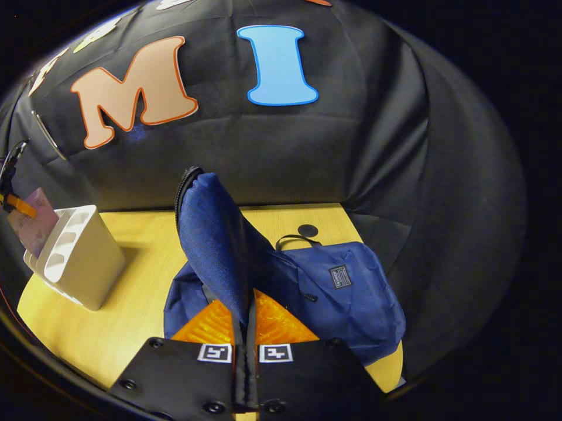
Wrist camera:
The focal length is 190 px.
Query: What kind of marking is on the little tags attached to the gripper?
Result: Black and white square-patterned markers
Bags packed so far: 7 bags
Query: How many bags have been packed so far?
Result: So far, 7 bags have been packed.
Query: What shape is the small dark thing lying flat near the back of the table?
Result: It is round, like a flat disc.
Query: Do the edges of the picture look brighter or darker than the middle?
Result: The edges look darker, with black surrounding the curved view.
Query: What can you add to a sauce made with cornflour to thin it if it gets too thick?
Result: A splash of water or stock
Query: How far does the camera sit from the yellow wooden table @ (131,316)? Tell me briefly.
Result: The depth is 22.9 centimeters.
